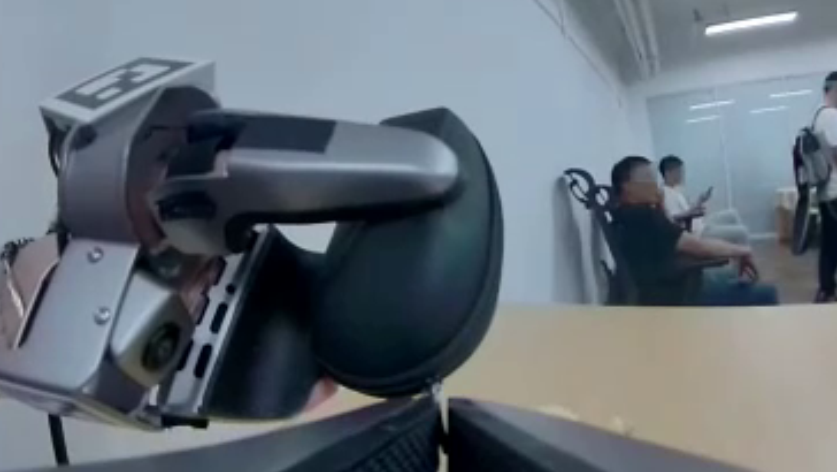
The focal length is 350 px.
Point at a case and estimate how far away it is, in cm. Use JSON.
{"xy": [401, 240], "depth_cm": 10.8}
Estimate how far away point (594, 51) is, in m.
2.80
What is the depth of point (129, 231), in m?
0.08
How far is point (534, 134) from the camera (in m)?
1.48
